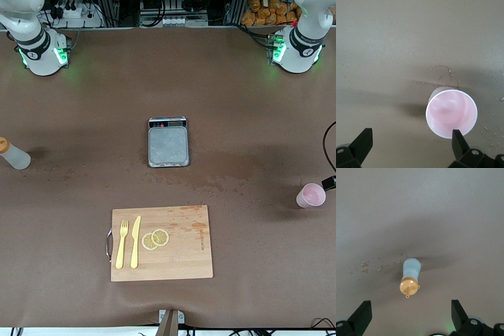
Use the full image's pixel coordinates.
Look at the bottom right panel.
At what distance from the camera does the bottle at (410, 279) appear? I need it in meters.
0.395
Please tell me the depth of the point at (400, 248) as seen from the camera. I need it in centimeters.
52.6
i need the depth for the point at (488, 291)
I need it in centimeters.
58.5
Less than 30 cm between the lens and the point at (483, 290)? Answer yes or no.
No
